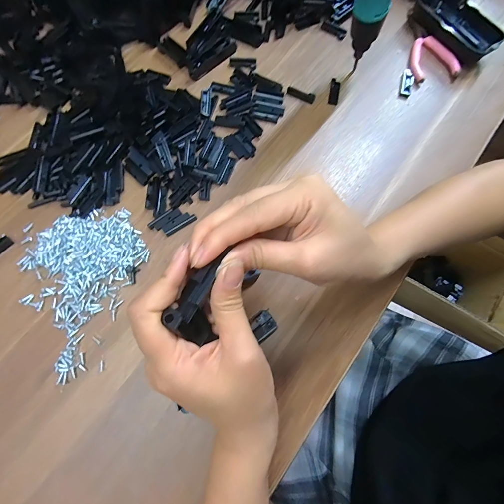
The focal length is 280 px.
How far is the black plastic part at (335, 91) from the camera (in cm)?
34.0
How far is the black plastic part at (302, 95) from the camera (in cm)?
33.8
